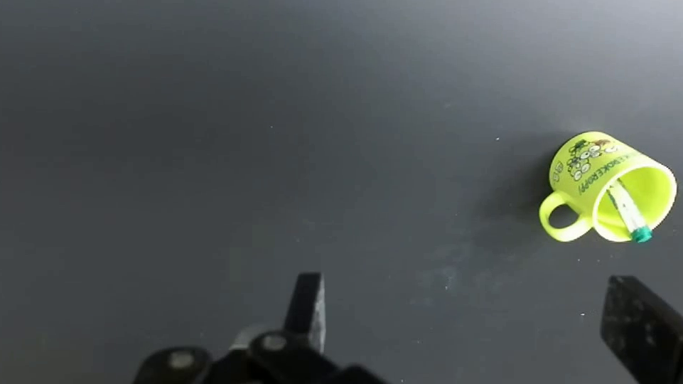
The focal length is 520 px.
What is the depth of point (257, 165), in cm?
52.5
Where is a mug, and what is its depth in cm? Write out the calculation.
Pixel: (583, 162)
Edges: (599, 234), (623, 142)
Size in pixels = √((623 − 599)² + (234 − 142)²) = 95 px
Actual size ≈ 9.7 cm
Depth = focal length × actual size / size in pixels = 520 × 9.7 / 95 = 53.1 cm
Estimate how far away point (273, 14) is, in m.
0.459
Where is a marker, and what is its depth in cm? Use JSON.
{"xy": [631, 211], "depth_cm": 52.6}
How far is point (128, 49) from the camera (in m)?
0.451
